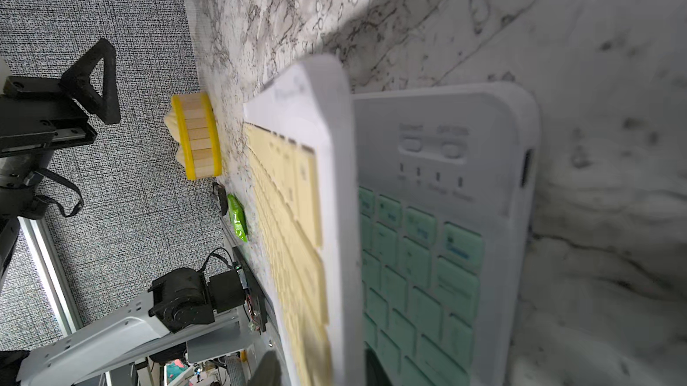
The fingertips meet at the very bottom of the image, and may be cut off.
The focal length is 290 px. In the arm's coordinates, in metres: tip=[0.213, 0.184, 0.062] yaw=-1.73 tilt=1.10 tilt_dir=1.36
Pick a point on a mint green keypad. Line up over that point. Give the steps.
Mint green keypad: pixel (422, 254)
Where the gripper would land: (434, 317)
Offset right in the image ~ -0.011 m
Offset up in the image ~ 0.022 m
Image right, in the arm's axes = (cos(yaw), sin(yaw)) = (cos(-1.73), sin(-1.73)) = (-0.159, -0.987)
Image up, in the arm's axes = (-sin(yaw), cos(yaw)) = (0.987, -0.159)
Move = offset right * image right + offset up * image up = -0.011 * (-0.159, -0.987) + 0.022 * (0.987, -0.159) = (0.023, 0.007) m
Goal = tip + move = (0.213, 0.184) + (0.023, 0.007) = (0.236, 0.191) m
Distance to move = sqrt(0.023**2 + 0.007**2) = 0.024 m
Lined up before the move (within 0.02 m)? 0.024 >= 0.02, so no
